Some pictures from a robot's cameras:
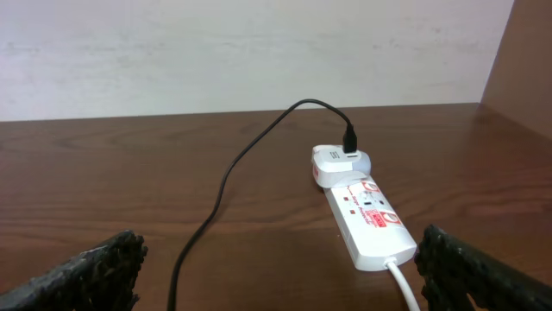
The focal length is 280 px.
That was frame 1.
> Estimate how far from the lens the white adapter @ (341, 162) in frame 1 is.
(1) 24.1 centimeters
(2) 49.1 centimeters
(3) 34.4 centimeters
3
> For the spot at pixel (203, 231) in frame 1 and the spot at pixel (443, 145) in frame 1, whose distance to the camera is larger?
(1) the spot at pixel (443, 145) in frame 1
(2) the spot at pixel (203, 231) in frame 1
1
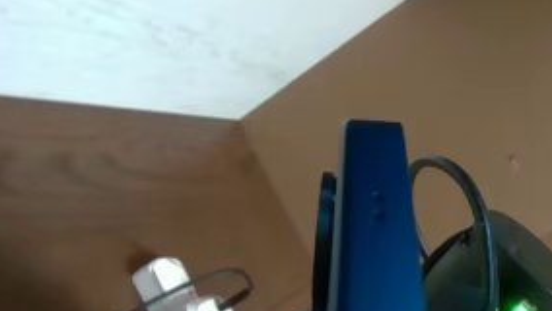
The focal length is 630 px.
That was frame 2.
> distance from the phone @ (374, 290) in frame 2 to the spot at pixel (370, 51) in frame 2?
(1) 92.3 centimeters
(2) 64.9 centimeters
1
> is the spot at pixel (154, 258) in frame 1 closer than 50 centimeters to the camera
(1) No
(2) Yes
2
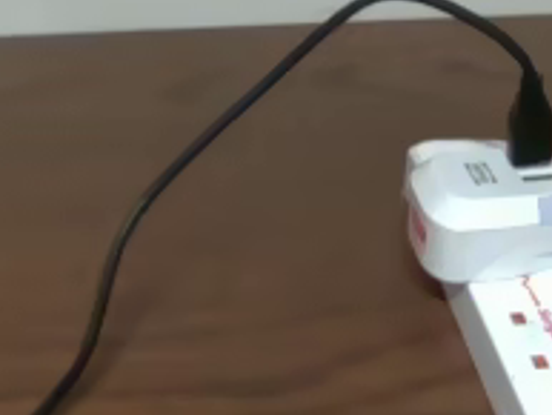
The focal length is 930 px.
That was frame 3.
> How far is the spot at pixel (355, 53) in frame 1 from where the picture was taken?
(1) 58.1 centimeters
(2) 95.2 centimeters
1
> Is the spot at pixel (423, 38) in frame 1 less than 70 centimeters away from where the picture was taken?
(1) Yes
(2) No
1
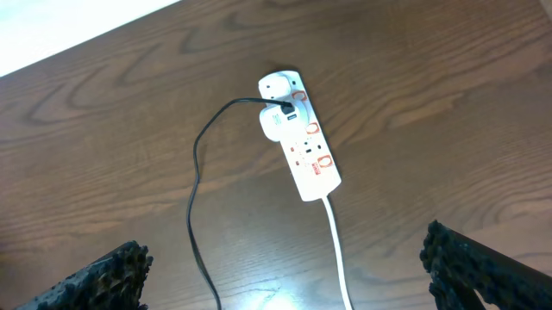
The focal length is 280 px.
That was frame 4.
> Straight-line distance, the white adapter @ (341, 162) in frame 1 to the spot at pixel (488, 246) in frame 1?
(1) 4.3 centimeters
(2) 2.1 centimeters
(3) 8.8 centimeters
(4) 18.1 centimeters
4
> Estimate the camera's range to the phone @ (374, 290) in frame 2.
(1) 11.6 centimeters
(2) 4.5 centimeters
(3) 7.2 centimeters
3
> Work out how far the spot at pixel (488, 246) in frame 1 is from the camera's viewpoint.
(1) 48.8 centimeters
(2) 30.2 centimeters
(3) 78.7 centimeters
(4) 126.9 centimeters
2
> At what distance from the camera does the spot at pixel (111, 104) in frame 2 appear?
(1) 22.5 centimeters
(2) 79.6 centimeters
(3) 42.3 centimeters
2
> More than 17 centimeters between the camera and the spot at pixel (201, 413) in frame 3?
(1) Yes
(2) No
1
